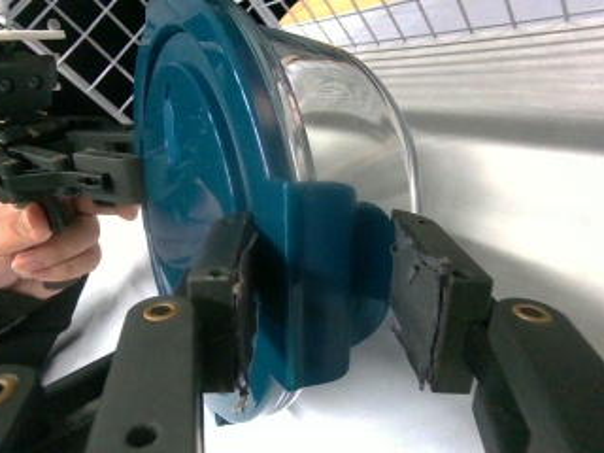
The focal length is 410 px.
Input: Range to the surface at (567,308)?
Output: 13.1cm or so.
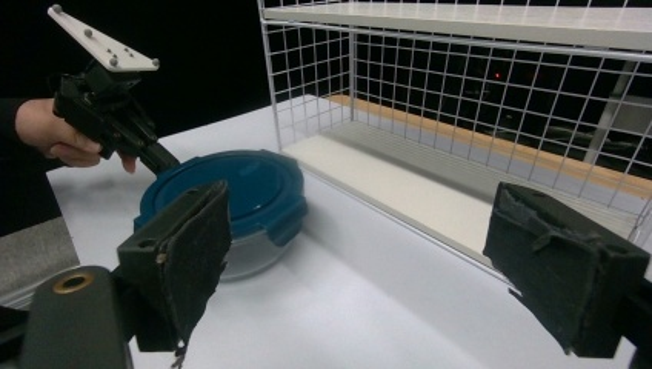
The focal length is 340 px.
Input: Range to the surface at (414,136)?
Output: 52.4cm or so.
